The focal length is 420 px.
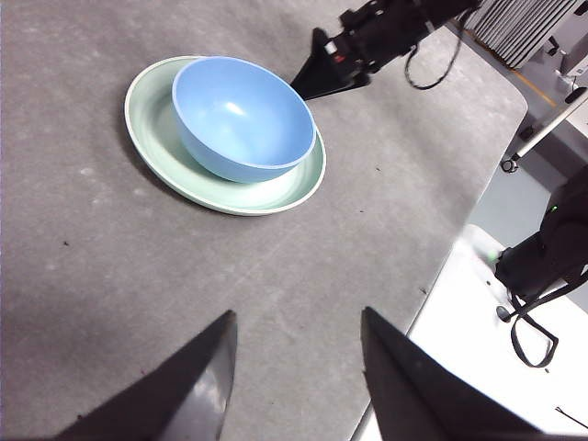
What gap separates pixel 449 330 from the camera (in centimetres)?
42.2

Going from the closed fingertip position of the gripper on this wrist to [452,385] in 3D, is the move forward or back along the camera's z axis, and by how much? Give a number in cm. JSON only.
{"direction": "back", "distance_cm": 4.3}

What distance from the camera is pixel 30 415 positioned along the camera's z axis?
0.802 ft

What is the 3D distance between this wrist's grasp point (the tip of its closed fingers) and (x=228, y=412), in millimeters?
205

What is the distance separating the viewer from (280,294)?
36.3 centimetres

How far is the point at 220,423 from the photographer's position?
0.345 ft

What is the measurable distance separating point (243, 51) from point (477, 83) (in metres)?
0.486

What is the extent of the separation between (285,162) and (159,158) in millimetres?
117

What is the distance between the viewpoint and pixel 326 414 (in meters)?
0.321

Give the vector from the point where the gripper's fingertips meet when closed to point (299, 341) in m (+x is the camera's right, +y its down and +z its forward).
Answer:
(-0.002, 0.070, 0.222)

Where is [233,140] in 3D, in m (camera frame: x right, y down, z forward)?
(-0.070, -0.085, 0.436)

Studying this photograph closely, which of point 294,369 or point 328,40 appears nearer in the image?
point 294,369

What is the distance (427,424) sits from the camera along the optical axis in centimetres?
7.4

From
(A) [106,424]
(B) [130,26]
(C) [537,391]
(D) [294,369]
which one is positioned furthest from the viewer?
(B) [130,26]

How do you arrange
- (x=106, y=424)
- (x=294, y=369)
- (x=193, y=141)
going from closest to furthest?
(x=106, y=424), (x=294, y=369), (x=193, y=141)

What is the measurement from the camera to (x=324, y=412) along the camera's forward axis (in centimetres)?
32.2

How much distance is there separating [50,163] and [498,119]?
0.698m

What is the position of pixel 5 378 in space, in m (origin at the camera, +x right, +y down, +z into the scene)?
(-0.176, 0.094, 0.248)

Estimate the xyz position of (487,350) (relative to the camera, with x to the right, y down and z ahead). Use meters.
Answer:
(0.191, 0.132, 0.429)

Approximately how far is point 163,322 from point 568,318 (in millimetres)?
481

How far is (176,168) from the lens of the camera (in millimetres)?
382

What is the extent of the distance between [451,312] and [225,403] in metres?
0.375

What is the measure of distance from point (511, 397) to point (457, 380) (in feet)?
1.295

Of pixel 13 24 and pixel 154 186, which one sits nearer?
pixel 154 186

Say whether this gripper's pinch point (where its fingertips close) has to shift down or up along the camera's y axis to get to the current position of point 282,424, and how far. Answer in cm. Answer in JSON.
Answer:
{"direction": "down", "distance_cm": 11.8}

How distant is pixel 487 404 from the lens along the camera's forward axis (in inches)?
2.91
